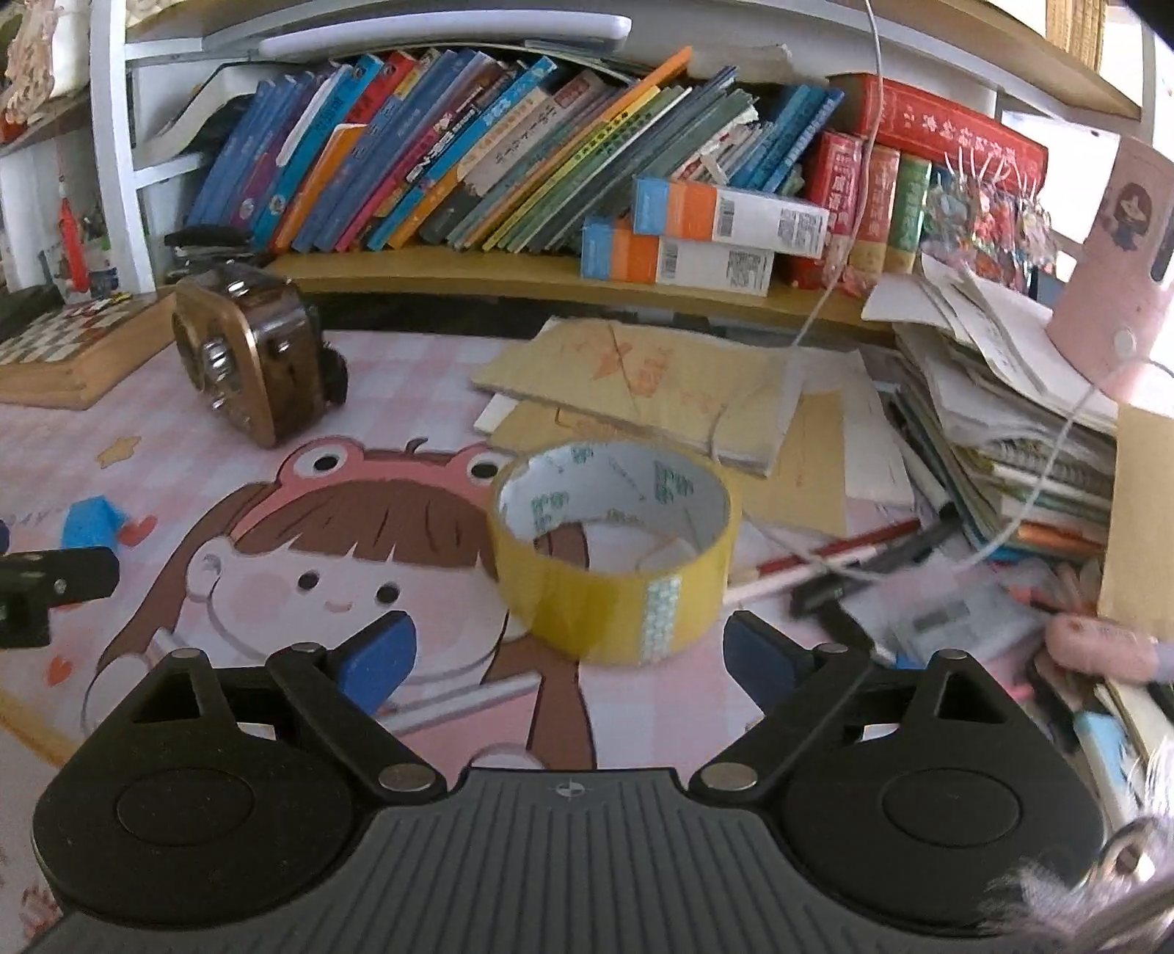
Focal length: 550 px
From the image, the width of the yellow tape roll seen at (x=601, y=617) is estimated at 8.2 cm.
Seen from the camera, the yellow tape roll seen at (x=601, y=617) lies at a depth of 17.2 cm.
